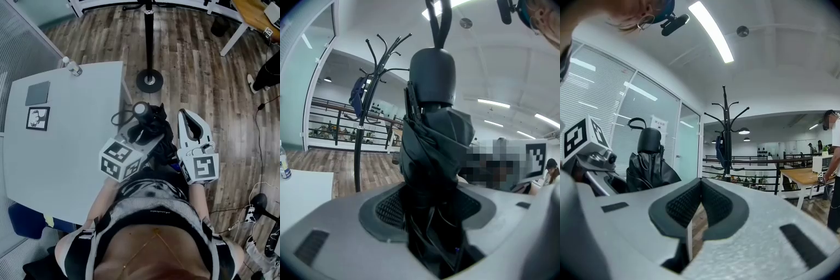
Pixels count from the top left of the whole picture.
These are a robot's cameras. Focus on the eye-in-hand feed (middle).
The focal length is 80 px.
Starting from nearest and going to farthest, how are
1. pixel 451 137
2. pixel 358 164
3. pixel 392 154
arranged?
1. pixel 451 137
2. pixel 358 164
3. pixel 392 154

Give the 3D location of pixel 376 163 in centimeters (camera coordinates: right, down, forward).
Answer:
(-99.5, 54.5, 176.5)

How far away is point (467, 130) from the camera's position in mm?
67

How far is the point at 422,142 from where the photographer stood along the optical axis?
75mm

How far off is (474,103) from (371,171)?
5193 mm

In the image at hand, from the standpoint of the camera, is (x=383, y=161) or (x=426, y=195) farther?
(x=383, y=161)

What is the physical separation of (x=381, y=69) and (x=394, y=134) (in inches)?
73.38

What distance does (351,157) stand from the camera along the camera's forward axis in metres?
1.593

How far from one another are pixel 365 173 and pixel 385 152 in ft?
3.614

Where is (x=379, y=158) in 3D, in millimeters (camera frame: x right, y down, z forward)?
(-1042, 484, 2006)

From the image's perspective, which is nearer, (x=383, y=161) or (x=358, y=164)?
(x=358, y=164)

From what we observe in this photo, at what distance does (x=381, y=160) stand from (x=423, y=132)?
2.160 meters

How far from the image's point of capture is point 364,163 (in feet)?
5.240

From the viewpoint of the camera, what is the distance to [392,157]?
229.7cm

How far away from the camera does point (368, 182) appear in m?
1.176

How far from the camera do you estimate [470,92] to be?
3185mm

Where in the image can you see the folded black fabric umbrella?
(433, 136)

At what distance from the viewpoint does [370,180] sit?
1238 millimetres
